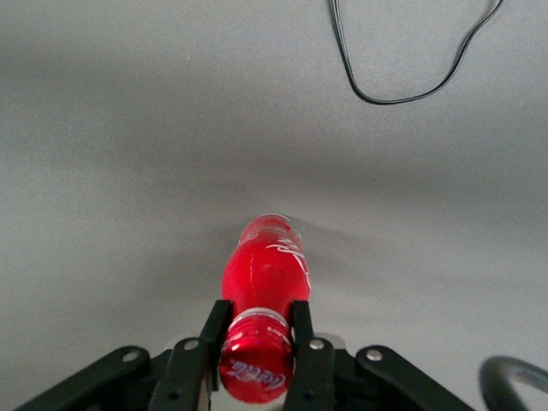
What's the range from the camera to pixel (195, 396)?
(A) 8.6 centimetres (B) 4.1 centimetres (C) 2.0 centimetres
(A) 8.6 centimetres

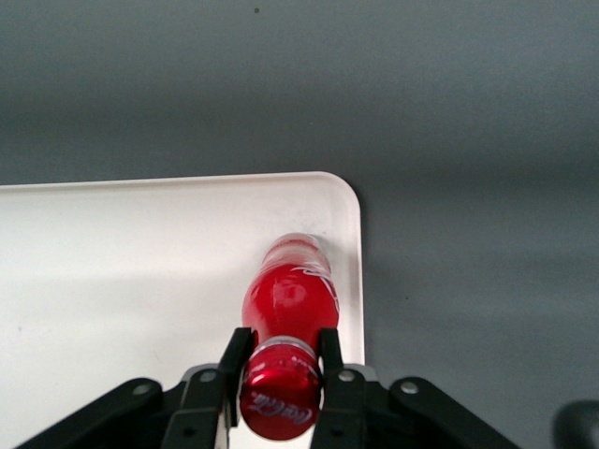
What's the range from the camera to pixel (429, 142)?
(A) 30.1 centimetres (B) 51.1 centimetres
(A) 30.1 centimetres

